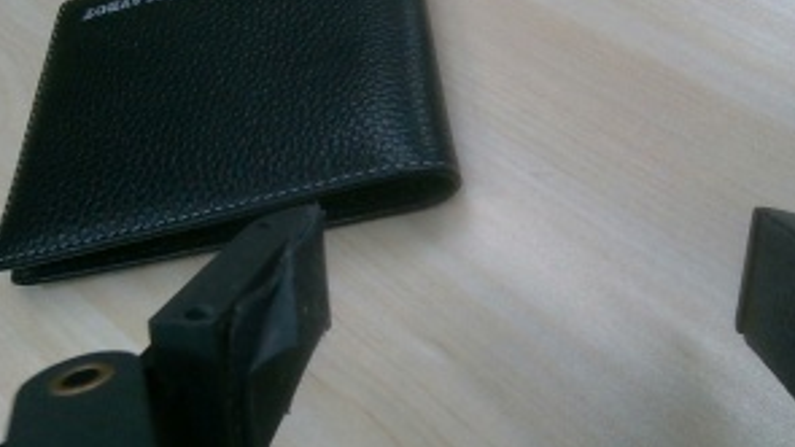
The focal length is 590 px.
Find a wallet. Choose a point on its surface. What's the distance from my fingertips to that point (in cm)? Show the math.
Where the fingertips would meet: at (525, 233), depth ≈ 11.2 cm
Wallet: at (238, 98), depth ≈ 15.2 cm
Forward = object depth - fingertip depth = 15.2 - 11.2 = 4.0 cm
Right of the fingertips ≈ -7.1 cm
Down from the fingertips ≈ -3.3 cm
Total distance = sqrt(forward^2 + right^2 + down^2) = sqrt(4.0^2 + (-7.1)^2 + (-3.3)^2) = 8.8 cm
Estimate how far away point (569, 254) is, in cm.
14.0
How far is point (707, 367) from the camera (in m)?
0.13
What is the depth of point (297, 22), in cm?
16.1
